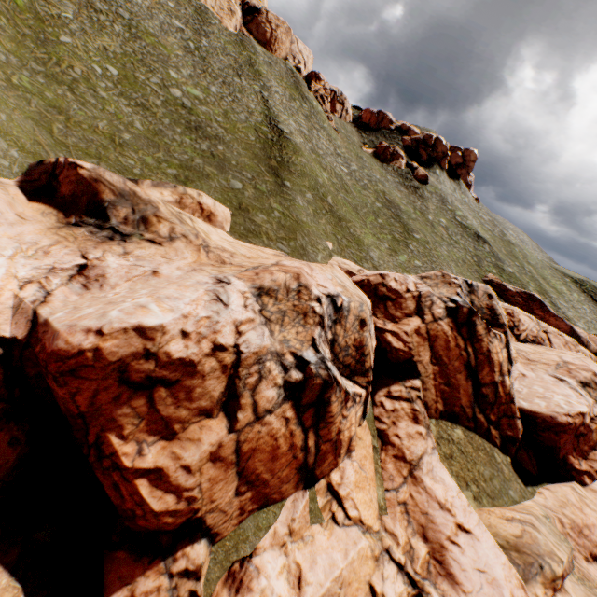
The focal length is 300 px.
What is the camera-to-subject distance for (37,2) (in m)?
24.7

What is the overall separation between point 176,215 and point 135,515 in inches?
571

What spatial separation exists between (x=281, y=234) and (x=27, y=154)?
16764mm

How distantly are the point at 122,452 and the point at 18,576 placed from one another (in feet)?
13.1

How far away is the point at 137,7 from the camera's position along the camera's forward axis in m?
33.6

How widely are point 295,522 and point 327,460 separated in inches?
111

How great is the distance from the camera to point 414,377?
20500 millimetres

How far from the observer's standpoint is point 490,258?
5197 cm

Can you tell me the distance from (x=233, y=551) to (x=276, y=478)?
278 centimetres

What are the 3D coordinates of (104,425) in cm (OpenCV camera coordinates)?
(-575, 378, 887)

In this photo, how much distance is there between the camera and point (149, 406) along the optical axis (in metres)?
9.46

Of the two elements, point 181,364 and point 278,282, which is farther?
point 278,282

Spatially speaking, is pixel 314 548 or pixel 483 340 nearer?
pixel 314 548

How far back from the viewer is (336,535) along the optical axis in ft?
42.3

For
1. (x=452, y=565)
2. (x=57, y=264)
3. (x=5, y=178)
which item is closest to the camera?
(x=57, y=264)

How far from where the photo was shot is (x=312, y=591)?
1052 cm

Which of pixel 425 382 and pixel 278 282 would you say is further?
pixel 425 382

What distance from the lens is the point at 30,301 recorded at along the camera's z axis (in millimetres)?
10156

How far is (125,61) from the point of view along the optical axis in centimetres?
2867

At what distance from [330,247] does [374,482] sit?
20139mm

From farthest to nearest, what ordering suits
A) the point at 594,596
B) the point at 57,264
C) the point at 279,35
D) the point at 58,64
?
the point at 279,35 → the point at 58,64 → the point at 594,596 → the point at 57,264

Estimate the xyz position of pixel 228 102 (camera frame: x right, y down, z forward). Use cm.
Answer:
(-843, -2352, 3575)

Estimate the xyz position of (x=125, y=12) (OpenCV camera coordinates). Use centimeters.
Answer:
(-1840, -3040, 3173)
